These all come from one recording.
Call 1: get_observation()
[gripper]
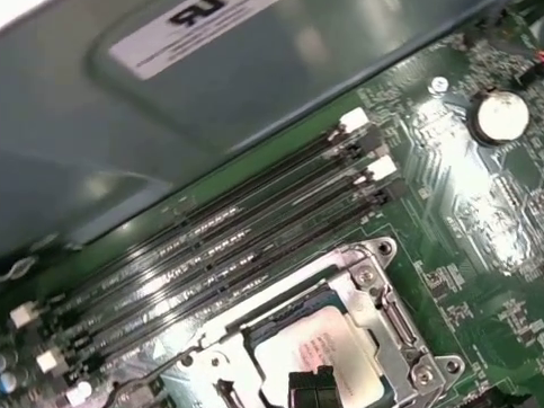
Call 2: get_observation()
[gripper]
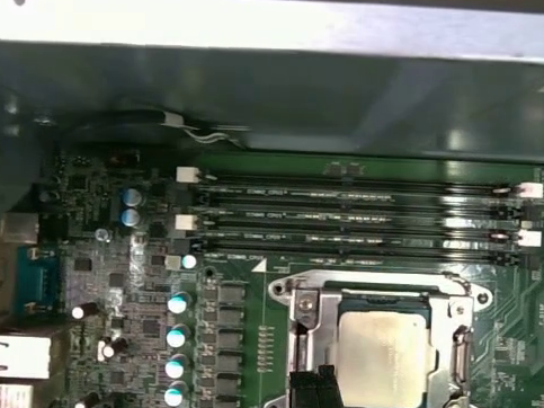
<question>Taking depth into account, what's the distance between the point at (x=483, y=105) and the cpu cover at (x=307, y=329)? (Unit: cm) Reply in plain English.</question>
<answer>Approximately 12.3 centimetres.</answer>
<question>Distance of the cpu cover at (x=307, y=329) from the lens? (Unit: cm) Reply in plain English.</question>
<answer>The depth is 20.0 centimetres.</answer>
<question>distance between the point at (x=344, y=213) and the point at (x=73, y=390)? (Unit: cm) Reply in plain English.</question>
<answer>That's roughly 14.8 centimetres.</answer>
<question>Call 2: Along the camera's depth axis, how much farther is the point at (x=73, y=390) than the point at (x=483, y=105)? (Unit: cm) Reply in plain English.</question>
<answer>Around 8.4 centimetres deeper.</answer>
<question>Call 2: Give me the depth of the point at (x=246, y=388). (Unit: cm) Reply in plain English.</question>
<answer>That's 20.4 centimetres.</answer>
